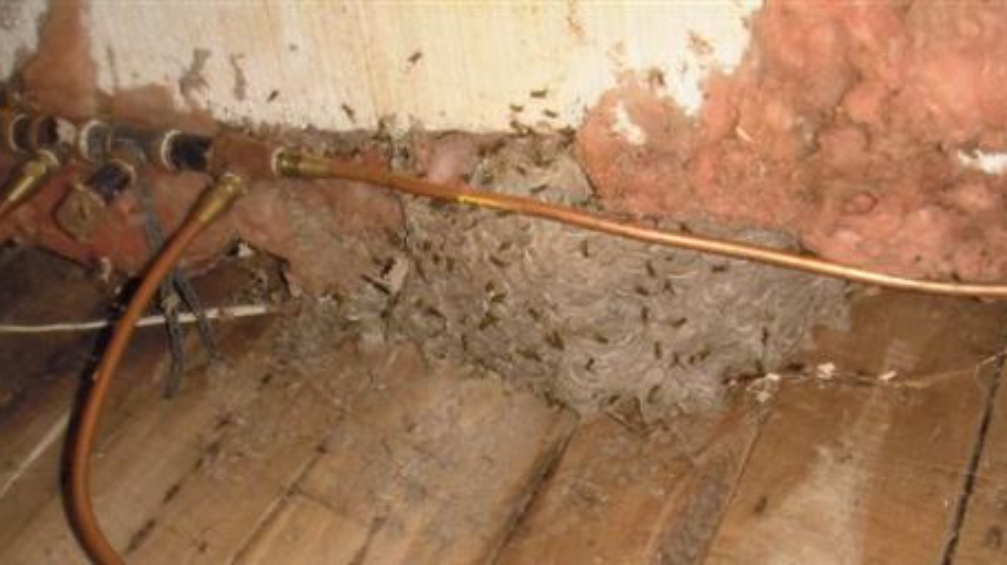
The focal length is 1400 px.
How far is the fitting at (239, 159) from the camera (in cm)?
108.6
